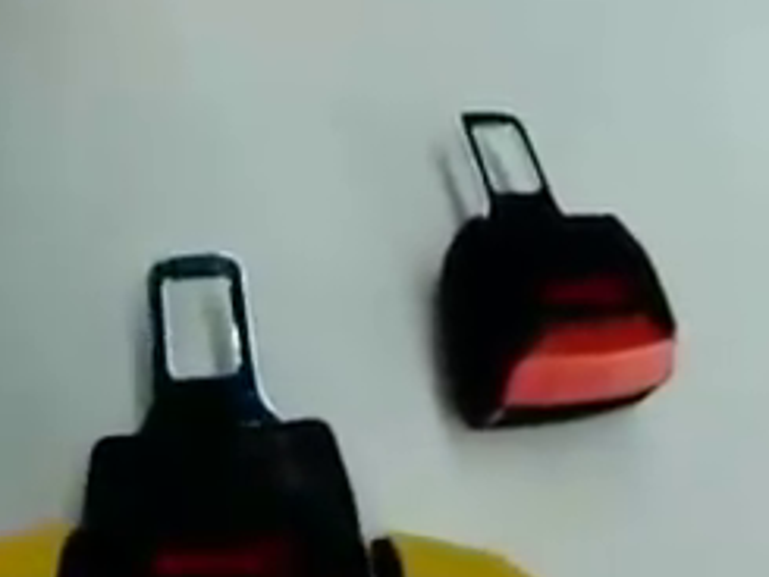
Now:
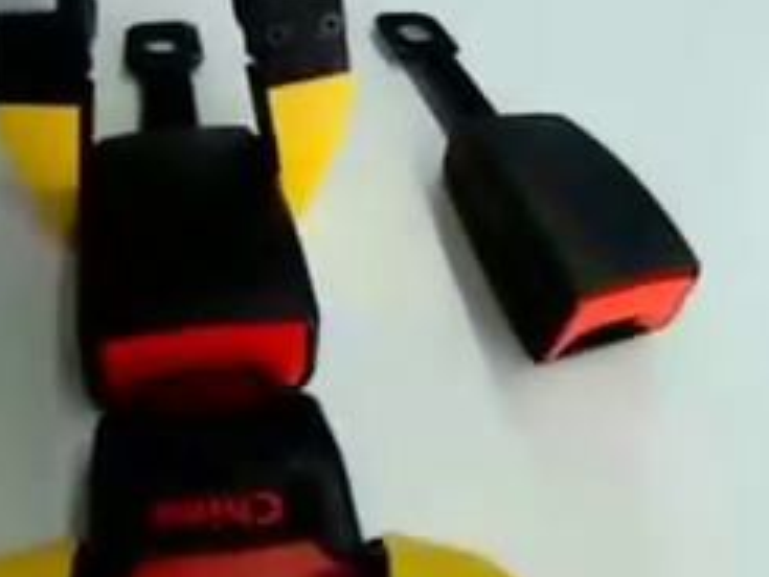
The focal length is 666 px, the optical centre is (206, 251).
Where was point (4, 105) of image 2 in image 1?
out of view
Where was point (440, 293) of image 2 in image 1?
out of view
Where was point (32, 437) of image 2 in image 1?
out of view
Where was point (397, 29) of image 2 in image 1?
out of view
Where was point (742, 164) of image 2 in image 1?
out of view
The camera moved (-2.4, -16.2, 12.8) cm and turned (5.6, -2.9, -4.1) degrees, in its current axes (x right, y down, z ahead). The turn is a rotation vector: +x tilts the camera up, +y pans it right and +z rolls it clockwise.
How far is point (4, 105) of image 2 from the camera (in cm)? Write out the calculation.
Match in image 1: out of view, so can't triangulate
Estimated depth ≈ 14.8 cm
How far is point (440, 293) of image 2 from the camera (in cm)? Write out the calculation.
Match in image 1: out of view, so can't triangulate
Estimated depth ≈ 17.2 cm
